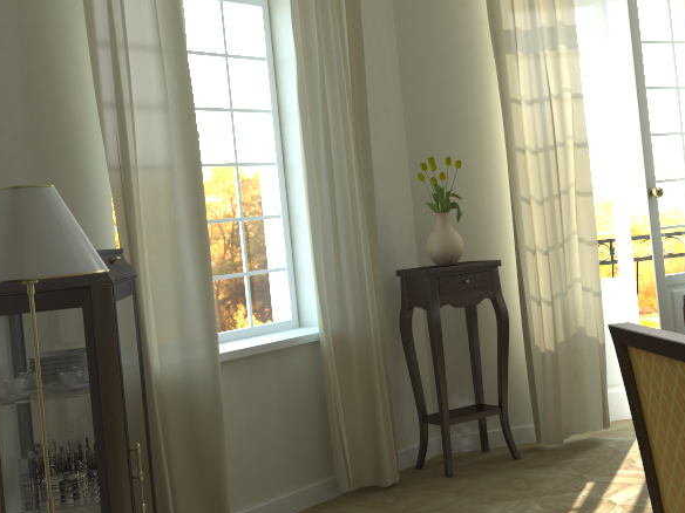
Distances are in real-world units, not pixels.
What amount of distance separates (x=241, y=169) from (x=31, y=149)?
1.48 m

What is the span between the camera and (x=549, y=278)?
5966 mm

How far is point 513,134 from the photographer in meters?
6.03

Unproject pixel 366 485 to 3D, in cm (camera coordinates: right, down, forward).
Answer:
(13, 119, 548)

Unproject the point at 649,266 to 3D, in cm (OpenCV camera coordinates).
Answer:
(405, 13, 1356)

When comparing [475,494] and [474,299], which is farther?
[474,299]

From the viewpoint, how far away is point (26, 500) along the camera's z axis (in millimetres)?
3155

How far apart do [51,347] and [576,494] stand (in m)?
2.83

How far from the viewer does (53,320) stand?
3.15 m

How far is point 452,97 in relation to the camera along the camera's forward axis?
6.14 m

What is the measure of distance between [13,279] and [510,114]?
13.4 feet

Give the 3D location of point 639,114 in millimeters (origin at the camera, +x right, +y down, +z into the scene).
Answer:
(1807, -865, 6200)

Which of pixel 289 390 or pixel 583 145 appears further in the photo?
pixel 583 145

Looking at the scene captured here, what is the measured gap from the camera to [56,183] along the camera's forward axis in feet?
14.1

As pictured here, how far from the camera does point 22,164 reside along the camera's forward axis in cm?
420

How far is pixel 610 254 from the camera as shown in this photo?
258 inches

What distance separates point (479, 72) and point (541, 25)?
456mm

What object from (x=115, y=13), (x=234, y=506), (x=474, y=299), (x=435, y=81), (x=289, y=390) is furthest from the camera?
(x=435, y=81)

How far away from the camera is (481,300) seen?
574 cm

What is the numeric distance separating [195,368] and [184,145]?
0.96 metres

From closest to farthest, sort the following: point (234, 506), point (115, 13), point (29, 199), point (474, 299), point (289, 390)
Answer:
point (29, 199)
point (115, 13)
point (234, 506)
point (289, 390)
point (474, 299)

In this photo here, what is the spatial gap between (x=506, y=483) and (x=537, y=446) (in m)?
0.79
